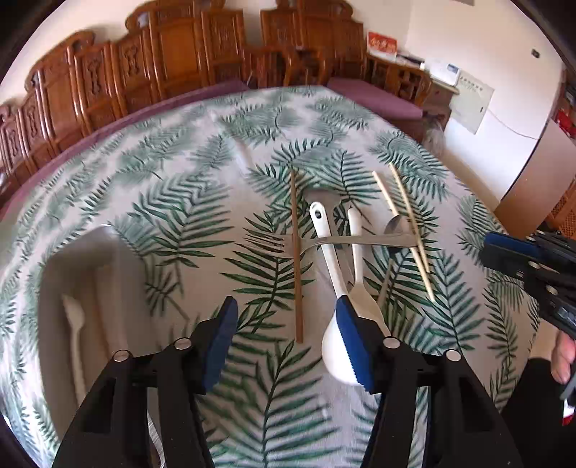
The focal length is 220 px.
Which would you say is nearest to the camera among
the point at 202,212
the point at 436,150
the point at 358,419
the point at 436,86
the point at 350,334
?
the point at 350,334

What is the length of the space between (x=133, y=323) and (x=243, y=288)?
0.098 meters

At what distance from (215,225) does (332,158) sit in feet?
0.635

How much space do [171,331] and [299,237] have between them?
0.150 metres

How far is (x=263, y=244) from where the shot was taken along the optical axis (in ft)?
0.700

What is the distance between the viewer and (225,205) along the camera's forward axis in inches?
9.53

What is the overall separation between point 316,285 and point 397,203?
162 mm

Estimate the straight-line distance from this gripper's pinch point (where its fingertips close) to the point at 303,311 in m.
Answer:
0.053

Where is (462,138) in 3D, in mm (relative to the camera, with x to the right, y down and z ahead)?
(1308, -800, 1119)

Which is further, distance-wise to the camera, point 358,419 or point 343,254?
point 343,254

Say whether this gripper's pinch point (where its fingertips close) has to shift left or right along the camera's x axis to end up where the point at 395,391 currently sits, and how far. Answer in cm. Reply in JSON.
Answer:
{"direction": "right", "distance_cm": 3.4}

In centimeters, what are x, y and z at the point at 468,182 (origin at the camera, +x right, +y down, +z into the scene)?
(137.0, -47.1, 120.8)

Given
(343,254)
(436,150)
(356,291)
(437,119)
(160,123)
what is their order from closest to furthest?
1. (356,291)
2. (343,254)
3. (160,123)
4. (437,119)
5. (436,150)

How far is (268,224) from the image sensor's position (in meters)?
0.228

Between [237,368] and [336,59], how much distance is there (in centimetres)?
154.2

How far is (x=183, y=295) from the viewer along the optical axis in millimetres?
179

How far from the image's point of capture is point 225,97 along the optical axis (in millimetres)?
466

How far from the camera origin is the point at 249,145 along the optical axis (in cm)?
31.7

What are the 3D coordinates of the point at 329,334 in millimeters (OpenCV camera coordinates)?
(32, 68, 156)

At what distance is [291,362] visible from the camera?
153 mm

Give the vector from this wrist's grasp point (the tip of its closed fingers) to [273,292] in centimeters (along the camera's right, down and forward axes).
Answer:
(-1.2, 0.6, 5.5)

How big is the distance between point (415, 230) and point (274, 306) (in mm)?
182

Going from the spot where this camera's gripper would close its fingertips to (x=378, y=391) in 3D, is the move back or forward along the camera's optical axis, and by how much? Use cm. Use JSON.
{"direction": "back", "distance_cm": 7.0}

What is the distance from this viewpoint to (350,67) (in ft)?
3.440

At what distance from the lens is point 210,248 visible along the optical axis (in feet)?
0.683

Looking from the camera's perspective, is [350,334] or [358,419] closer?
[350,334]
